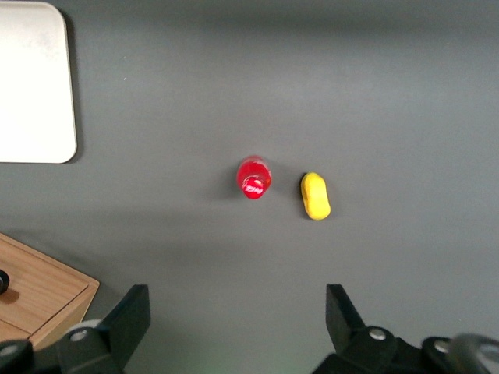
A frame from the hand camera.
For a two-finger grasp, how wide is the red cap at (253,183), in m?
0.025

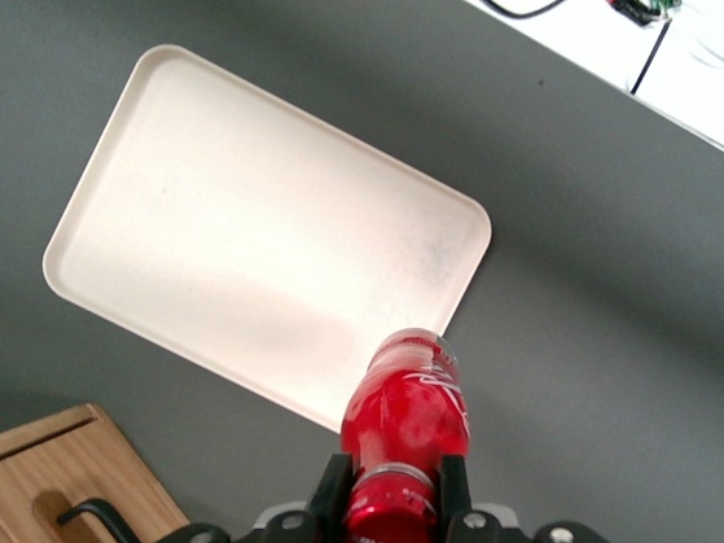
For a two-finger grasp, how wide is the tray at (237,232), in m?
0.271

